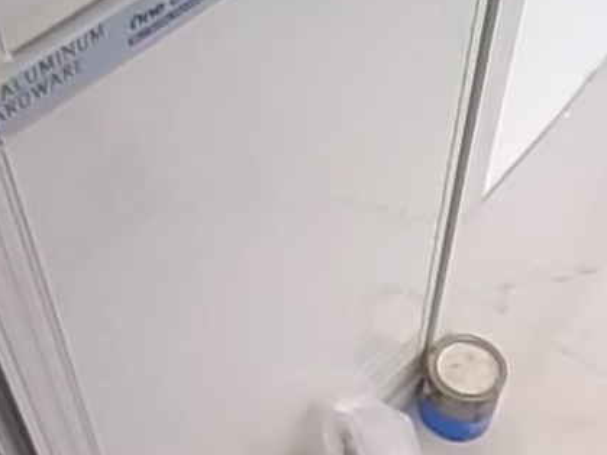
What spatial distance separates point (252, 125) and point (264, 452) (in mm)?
573

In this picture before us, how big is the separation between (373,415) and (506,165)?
0.741 metres

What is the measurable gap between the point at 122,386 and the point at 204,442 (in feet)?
1.072

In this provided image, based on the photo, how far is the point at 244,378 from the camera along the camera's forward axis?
4.467 ft

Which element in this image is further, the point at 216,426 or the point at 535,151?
the point at 535,151

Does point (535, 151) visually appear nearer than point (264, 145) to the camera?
No

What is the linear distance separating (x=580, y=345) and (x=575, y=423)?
0.535 ft

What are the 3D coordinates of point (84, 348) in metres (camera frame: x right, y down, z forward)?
(-0.202, 0.112, 0.956)

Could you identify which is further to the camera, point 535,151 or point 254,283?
point 535,151

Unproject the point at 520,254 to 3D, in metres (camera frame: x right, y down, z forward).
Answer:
(0.387, 0.048, 1.918)

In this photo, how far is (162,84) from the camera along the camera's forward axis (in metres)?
0.752

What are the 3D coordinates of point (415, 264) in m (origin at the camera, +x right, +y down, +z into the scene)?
(0.157, 0.053, 1.510)

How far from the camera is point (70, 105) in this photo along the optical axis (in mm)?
681

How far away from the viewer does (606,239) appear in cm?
194.7

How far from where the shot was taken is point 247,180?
3.596ft

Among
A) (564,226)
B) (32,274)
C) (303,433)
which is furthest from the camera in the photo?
(564,226)

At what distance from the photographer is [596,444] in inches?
65.98

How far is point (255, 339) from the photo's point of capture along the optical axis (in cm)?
133.4

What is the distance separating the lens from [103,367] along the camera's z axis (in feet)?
3.332

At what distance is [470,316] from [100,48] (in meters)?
1.257

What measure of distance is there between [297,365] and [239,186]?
0.381 meters

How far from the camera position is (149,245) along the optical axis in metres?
0.943

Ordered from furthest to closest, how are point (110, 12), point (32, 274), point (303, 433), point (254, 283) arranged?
point (303, 433)
point (254, 283)
point (32, 274)
point (110, 12)
